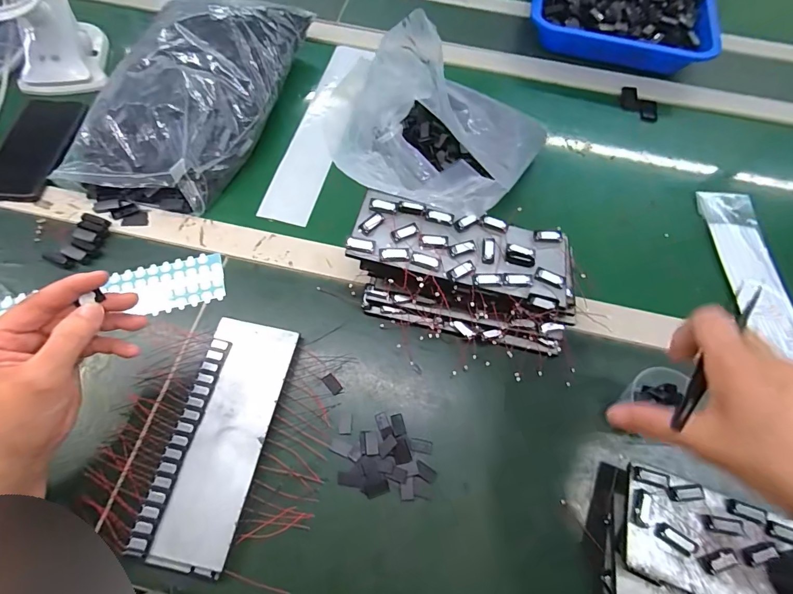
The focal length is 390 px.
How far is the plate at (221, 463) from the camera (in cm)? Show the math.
Opposite edges: (253, 323), (169, 569)
Real size: about 23.6 cm
Apparent size = sqrt((253 - 169)^2 + (569 - 323)^2) = 260 px
Distance from the camera = focal length * real size / apparent size = 390 * 23.6 / 260 = 35.4 cm
